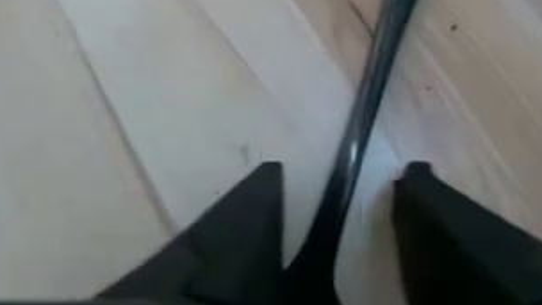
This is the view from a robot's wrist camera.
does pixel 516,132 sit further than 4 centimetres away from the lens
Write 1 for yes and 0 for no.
1

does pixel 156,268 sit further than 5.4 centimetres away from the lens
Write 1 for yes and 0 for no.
1

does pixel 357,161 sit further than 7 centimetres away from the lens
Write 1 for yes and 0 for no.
1

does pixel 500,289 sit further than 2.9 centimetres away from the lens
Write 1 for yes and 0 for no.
1

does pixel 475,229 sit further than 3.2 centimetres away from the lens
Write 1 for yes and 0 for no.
1

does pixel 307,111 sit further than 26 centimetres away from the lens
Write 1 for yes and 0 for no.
0

